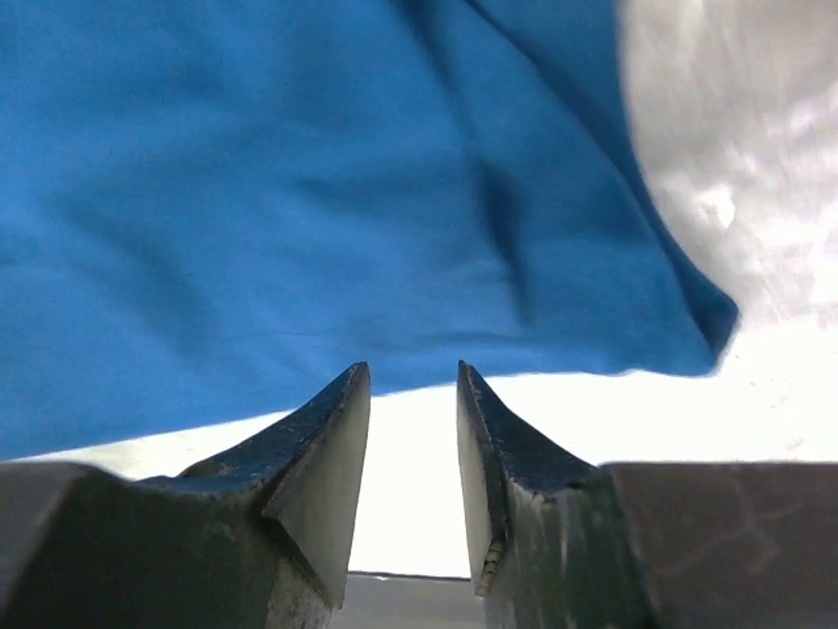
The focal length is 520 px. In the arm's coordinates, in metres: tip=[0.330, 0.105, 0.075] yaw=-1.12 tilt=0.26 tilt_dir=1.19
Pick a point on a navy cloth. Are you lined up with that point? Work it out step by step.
Navy cloth: at (259, 195)
Spot straight below the gripper: (442, 272)
Offset right in the image ≈ -0.065 m
Offset up in the image ≈ 0.026 m
Image right, in the arm's axes = (cos(yaw), sin(yaw)) = (cos(-1.12), sin(-1.12)) = (0.436, -0.900)
Image up, in the arm's axes = (-sin(yaw), cos(yaw)) = (0.900, 0.436)
Move = offset right * image right + offset up * image up = -0.065 * (0.436, -0.900) + 0.026 * (0.900, 0.436) = (-0.005, 0.070) m
New position = tip + move = (0.330, 0.105) + (-0.005, 0.070) = (0.325, 0.175) m
Distance to move = sqrt((-0.005)^2 + 0.070^2) = 0.070 m
Lined up (within 0.02 m)? 0.070 >= 0.02, so no
